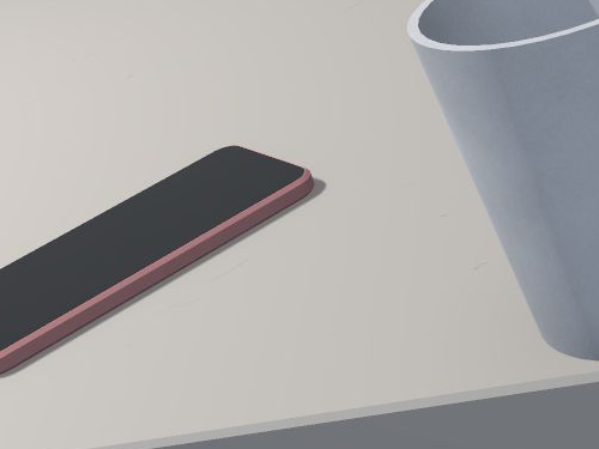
Q1. What depth does the camera see pixel (165, 99) at?
A1. 27.0 inches

Q2. What's the distance to the phone at (114, 258) from the camera position?
A2. 20.0 inches

Q3. What depth would a depth sensor at the camera report for the cup at (587, 134)?
A3. 12.5 inches

Q4. depth from camera for pixel (591, 155)
A4. 12.7 inches

Q5. what is distance of pixel (510, 65) to the camera
A5. 12.3 inches

Q6. Of pixel (475, 167) and pixel (134, 412), which has the smaller depth?
A6. pixel (475, 167)

Q7. Can you tell how far pixel (563, 149) is from the camera?
A7. 12.7 inches

Q8. is pixel (564, 165) closer than 7 inches to the camera
Yes or no?
A8. no

